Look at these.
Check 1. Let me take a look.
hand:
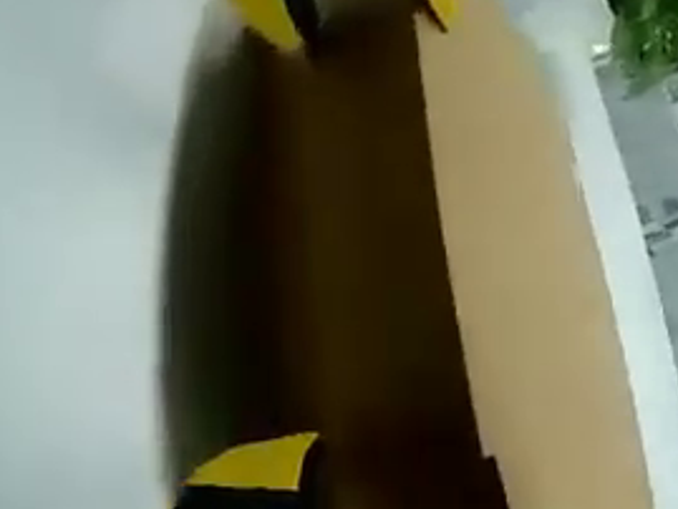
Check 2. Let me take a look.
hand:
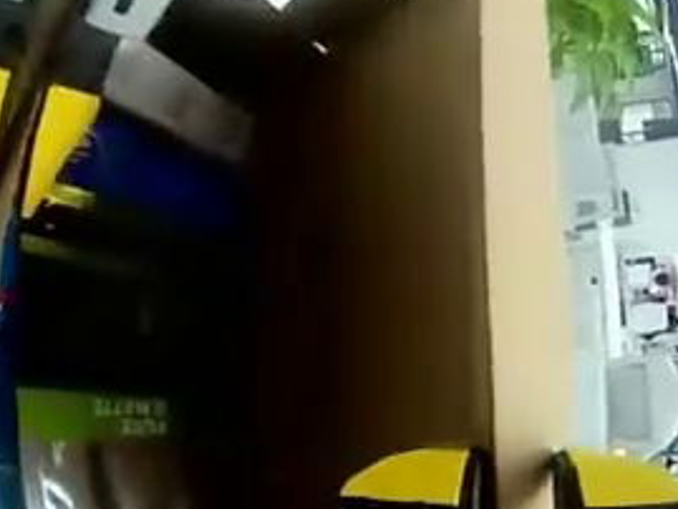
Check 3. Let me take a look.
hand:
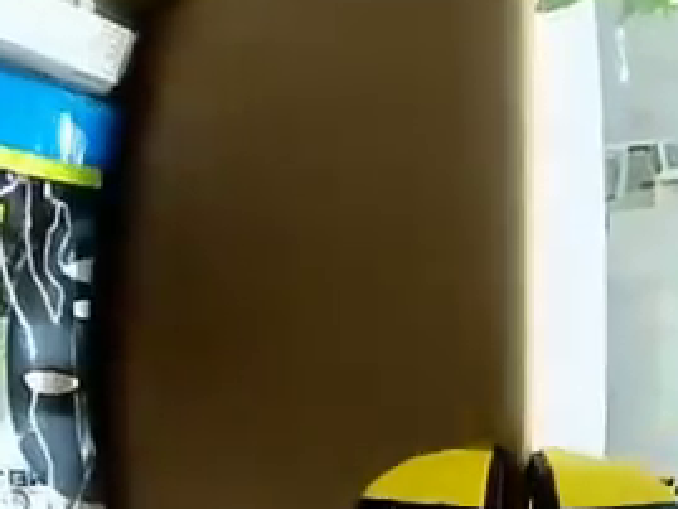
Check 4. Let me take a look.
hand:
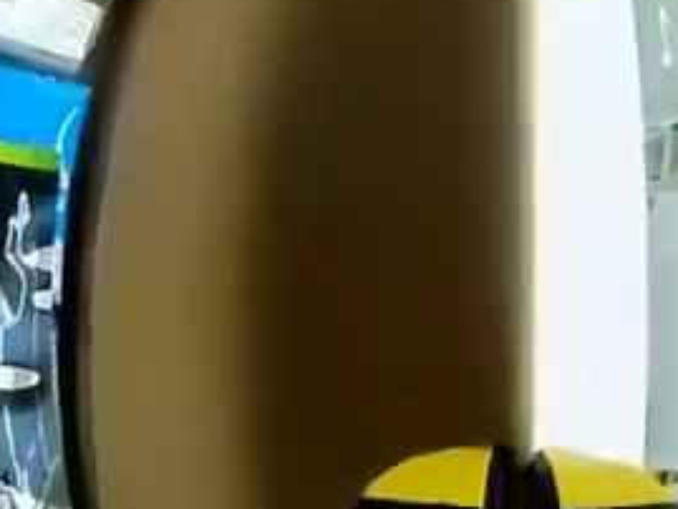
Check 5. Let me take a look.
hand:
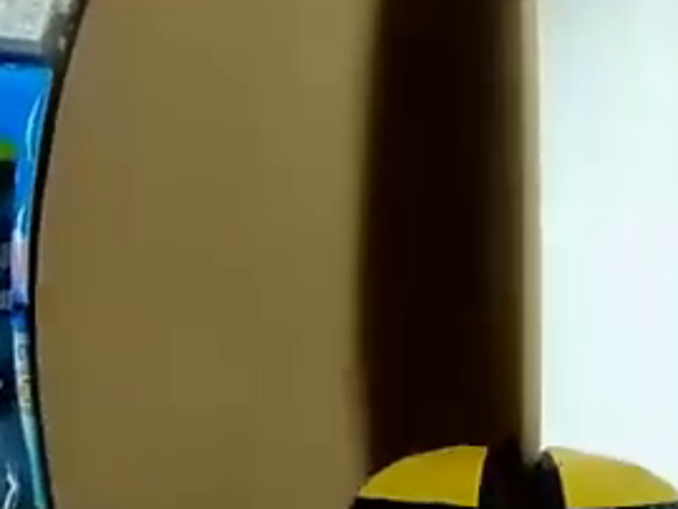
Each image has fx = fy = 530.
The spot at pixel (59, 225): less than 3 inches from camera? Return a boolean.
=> false
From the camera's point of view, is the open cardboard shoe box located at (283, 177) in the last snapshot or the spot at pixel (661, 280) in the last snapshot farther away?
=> the spot at pixel (661, 280) in the last snapshot
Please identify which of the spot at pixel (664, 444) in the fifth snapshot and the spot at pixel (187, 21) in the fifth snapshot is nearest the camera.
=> the spot at pixel (187, 21) in the fifth snapshot
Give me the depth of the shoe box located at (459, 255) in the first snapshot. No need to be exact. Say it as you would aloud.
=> five inches
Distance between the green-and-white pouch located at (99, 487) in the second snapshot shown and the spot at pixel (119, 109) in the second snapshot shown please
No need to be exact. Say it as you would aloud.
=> six inches
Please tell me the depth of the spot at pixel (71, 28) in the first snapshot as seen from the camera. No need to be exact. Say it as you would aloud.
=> seven inches
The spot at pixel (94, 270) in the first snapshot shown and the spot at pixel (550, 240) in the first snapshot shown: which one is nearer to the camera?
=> the spot at pixel (94, 270) in the first snapshot shown
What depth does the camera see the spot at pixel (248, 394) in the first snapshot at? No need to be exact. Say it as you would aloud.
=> seven inches
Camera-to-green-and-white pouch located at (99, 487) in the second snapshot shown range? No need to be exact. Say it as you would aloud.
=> seven inches
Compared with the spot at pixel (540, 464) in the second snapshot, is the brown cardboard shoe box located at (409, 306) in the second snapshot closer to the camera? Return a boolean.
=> false
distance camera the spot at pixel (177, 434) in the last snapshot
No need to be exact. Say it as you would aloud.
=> six inches
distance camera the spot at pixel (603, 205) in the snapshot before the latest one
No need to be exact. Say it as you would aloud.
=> twenty-five inches
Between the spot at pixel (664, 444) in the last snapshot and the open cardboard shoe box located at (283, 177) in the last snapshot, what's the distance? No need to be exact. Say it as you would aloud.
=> twenty-one inches
